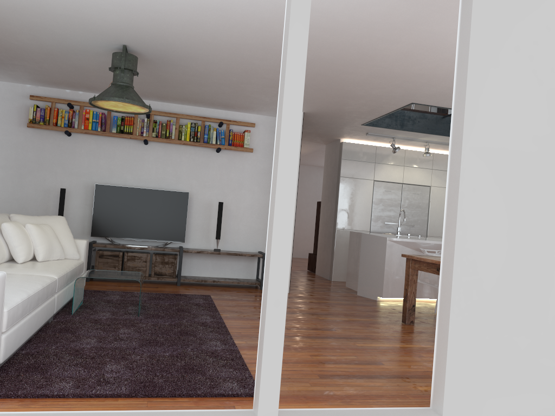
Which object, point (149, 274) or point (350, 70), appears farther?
point (149, 274)

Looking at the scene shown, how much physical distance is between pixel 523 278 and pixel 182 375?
1966 millimetres

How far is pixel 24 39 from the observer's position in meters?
4.55

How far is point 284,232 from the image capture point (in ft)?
6.63

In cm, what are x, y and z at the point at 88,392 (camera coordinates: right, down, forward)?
(-99, 96, 251)

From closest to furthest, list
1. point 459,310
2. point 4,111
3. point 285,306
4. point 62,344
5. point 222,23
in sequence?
point 285,306 → point 459,310 → point 62,344 → point 222,23 → point 4,111

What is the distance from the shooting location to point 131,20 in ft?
12.8

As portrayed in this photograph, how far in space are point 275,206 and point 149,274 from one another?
5066 mm

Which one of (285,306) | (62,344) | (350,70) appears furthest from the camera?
(350,70)

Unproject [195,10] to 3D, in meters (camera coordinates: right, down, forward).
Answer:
(-0.61, -1.48, 3.59)

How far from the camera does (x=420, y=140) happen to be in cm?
796

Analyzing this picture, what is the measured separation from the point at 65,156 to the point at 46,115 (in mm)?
583

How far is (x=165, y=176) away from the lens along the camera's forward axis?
22.2 ft

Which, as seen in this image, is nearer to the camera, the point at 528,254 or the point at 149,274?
the point at 528,254

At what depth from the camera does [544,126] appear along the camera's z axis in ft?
7.59

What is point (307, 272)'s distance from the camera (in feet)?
30.8

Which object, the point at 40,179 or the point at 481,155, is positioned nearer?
the point at 481,155

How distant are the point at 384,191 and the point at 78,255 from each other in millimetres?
5380

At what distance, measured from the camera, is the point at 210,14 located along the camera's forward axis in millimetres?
3648

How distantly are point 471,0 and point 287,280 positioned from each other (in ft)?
5.09

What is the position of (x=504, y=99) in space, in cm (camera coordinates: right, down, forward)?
(107, -51, 226)

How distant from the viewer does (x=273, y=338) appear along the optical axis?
2.01 meters

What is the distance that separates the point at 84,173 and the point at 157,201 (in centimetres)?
106
